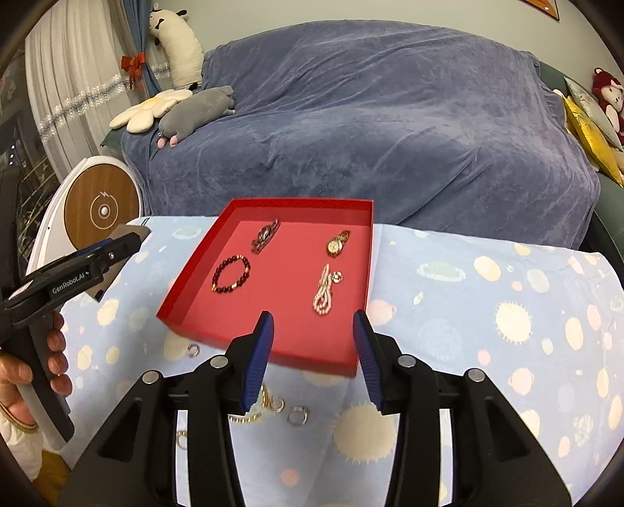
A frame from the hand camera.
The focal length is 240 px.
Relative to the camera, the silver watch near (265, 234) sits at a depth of 14.7 inches.
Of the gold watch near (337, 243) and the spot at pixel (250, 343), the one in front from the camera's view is the spot at pixel (250, 343).
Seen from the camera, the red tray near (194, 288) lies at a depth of 12.4 inches.
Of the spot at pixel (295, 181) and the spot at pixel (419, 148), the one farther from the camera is the spot at pixel (295, 181).
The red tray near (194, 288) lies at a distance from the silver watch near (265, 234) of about 5.4 inches.
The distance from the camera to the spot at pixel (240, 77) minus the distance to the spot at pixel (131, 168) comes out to 7.0 inches.
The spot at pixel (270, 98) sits 39.6 inches from the camera.
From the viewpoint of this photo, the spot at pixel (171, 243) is 16.4 inches away.
